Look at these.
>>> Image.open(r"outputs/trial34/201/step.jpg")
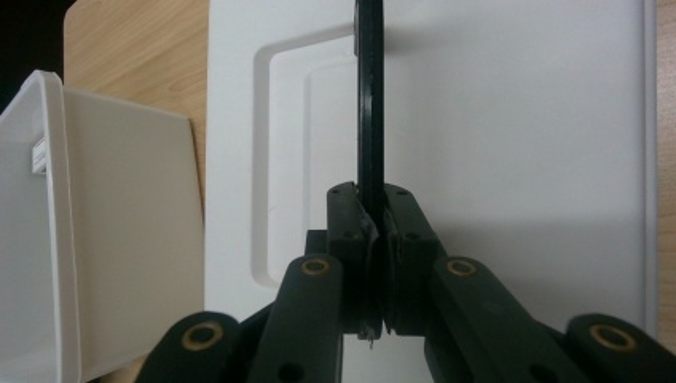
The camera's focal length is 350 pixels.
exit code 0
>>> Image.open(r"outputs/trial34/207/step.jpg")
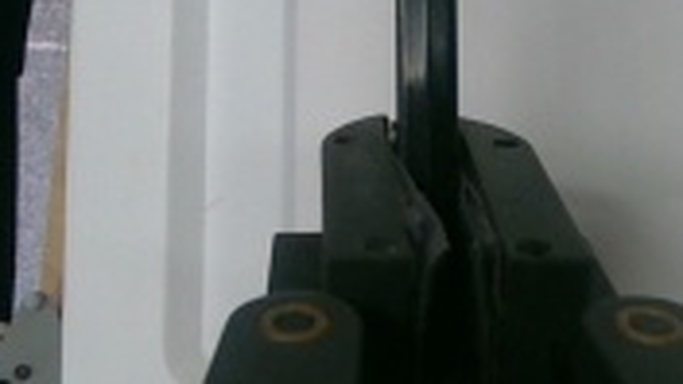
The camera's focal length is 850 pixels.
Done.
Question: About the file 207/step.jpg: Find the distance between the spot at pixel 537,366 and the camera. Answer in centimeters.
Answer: 7.9 cm.

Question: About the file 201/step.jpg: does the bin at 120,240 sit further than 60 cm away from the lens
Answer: Nope.

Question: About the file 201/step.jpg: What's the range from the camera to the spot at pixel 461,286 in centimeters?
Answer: 6.8 cm.

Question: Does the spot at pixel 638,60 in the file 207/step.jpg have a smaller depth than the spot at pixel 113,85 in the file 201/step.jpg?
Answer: Yep.

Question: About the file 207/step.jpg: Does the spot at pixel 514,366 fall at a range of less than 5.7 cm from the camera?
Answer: Nope.

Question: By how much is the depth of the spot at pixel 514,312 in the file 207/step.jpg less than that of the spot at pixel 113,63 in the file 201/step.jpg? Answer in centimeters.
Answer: 38.6 cm.

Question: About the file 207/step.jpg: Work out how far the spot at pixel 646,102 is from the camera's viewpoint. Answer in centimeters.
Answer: 17.5 cm.

